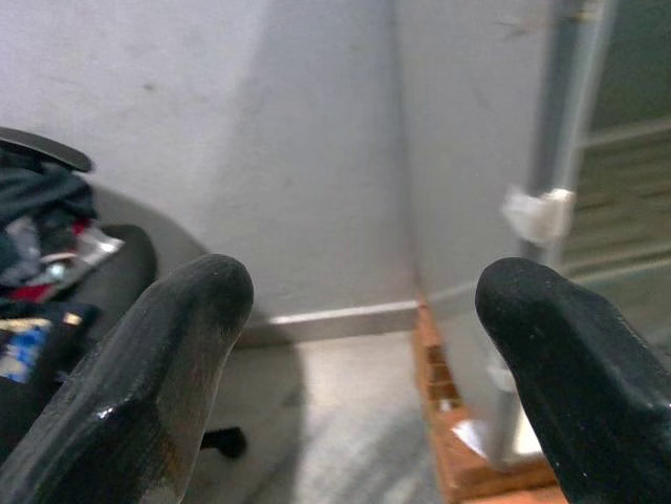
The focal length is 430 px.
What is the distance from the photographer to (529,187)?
0.29 meters

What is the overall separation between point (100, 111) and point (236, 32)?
0.910ft

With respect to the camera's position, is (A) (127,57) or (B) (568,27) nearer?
(B) (568,27)

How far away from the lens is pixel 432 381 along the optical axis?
0.83 meters

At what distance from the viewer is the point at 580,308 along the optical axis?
0.231 ft

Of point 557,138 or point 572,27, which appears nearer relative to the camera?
point 572,27

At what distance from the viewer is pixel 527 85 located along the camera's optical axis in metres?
0.26

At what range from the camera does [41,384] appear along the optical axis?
19.20 inches

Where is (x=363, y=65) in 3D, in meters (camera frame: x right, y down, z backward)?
(0.041, -0.294, -0.678)

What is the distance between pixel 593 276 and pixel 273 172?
548 mm

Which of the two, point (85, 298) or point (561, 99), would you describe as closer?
point (561, 99)

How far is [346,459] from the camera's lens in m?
0.85

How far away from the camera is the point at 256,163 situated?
0.79 meters

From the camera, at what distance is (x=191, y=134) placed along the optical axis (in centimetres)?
75.4

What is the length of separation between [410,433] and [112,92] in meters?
0.83

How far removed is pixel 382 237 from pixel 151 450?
0.83 metres

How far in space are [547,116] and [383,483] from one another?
75.5 cm

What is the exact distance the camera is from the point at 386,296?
976 mm

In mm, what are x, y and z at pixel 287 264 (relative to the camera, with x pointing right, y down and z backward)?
(-107, 27, -920)

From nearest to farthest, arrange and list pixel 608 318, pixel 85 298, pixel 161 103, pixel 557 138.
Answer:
pixel 608 318 → pixel 557 138 → pixel 85 298 → pixel 161 103

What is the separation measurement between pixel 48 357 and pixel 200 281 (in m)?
0.54

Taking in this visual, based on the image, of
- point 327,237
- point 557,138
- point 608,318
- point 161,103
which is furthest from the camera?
point 327,237

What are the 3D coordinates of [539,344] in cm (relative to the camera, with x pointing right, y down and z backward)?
(3.6, 1.7, -7.7)
